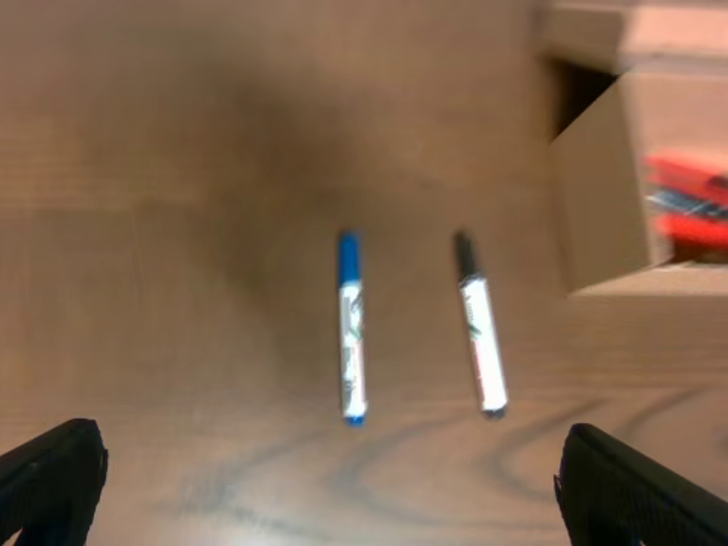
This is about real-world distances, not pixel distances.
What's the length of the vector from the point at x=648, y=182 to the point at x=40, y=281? About 42.5 centimeters.
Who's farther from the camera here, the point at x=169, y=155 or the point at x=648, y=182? The point at x=169, y=155.
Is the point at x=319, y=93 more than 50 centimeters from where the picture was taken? No.
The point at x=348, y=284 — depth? About 37.0 centimeters.
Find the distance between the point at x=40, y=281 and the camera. About 34.8 centimeters.
